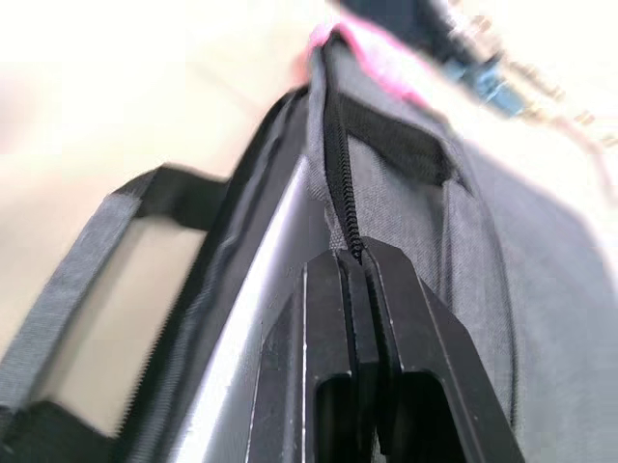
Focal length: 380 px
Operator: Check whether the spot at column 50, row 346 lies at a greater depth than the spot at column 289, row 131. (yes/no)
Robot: no
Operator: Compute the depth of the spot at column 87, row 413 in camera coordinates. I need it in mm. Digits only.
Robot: 121
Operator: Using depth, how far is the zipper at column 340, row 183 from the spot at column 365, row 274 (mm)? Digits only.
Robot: 43
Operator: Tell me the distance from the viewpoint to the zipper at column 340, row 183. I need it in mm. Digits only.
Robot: 112
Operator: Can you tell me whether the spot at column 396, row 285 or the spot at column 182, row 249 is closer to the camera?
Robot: spot at column 396, row 285
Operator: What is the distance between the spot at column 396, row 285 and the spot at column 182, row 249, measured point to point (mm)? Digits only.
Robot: 112
